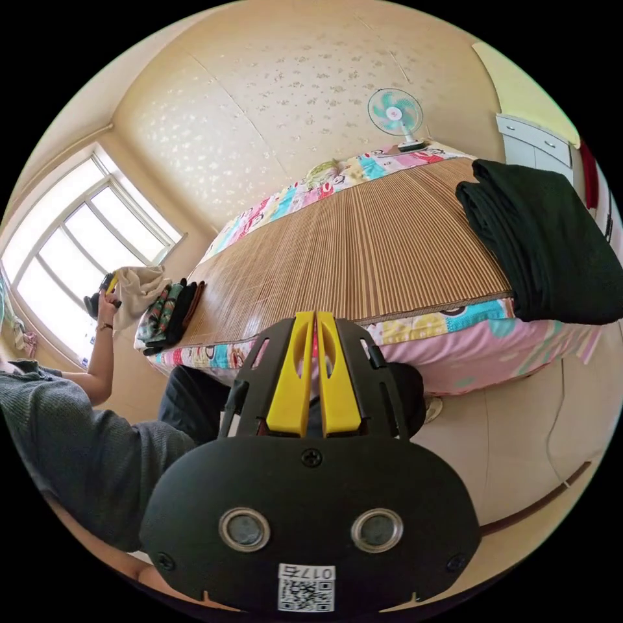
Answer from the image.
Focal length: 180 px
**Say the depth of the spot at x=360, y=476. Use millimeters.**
40 millimeters

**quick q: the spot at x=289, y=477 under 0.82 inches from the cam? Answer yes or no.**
no

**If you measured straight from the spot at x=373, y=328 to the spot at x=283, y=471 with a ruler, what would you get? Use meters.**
0.368 meters

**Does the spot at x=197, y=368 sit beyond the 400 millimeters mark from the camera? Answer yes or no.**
yes

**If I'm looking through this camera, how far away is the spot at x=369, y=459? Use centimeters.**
4.4 centimeters

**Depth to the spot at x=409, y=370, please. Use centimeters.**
34.3 centimeters

